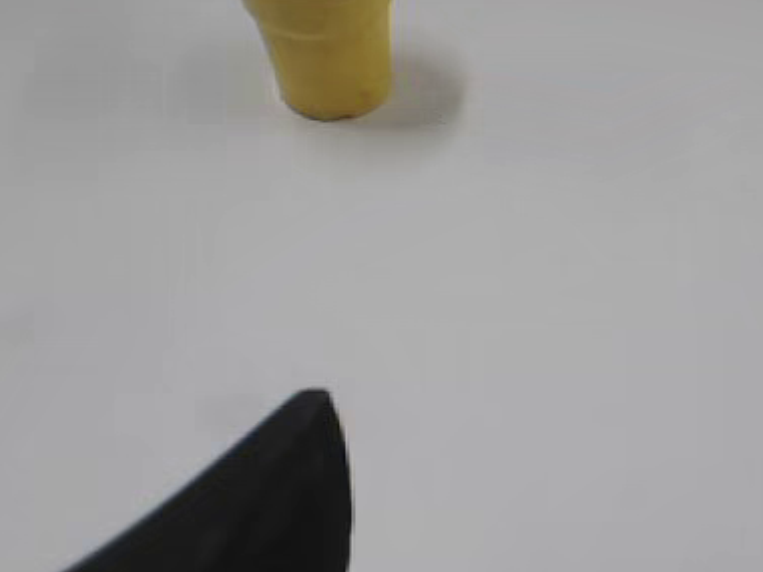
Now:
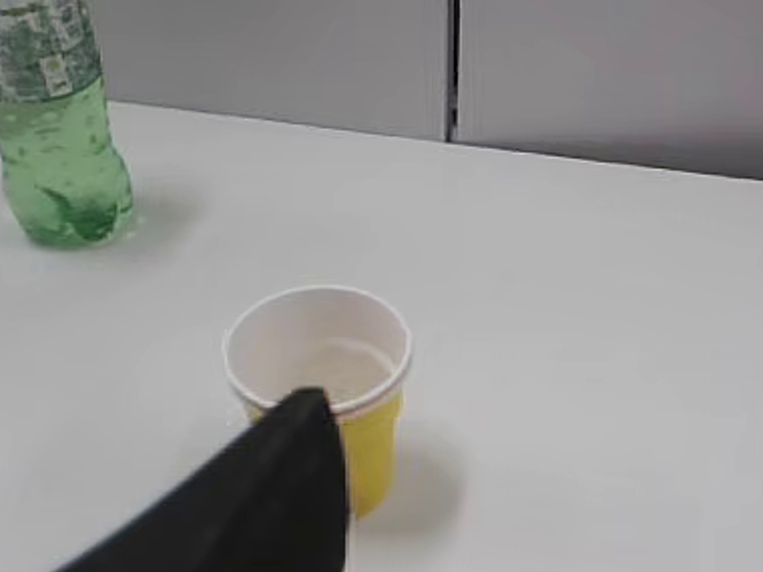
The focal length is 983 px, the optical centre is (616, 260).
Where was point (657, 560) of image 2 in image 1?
[654, 148]
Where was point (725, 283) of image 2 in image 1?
out of view
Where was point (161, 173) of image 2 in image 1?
out of view
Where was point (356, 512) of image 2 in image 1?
[359, 110]
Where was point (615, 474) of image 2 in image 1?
[611, 79]
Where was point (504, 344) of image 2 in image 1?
out of view
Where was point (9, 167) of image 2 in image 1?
out of view
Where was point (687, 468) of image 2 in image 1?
[682, 73]
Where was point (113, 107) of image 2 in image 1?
out of view
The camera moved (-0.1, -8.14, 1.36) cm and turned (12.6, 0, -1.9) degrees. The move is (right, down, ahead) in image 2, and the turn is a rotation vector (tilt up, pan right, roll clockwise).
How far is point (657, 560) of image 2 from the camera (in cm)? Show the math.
In image 1: (654, 148)
Lens distortion: small
With the camera's turn undone = (654, 148) rotated by (-12.6, 0, 1.9) degrees = (654, 366)
Parallax in y = 366 - 560 = -194 px
Pixels from centre = 366 - 260 = 106 px
Depth = (focal length * move down - pixels from centre * move ahead) / parallax = (983 * (-8.14) - 106 * 1.36) / (-194) = (-8001.62 - 144.16) / (-194) = -8145.78 / (-194) = 42.0 cm
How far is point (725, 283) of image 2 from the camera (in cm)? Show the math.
In image 1: out of view, so can't triangulate
Estimated depth ≈ 57.0 cm
